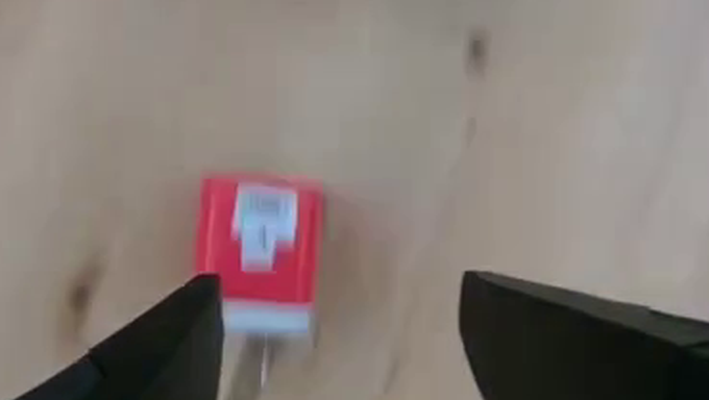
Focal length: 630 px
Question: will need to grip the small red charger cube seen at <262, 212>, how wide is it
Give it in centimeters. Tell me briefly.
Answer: About 2.9 centimetres.

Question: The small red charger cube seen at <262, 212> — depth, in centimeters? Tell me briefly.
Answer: 15.4 centimetres, roughly.

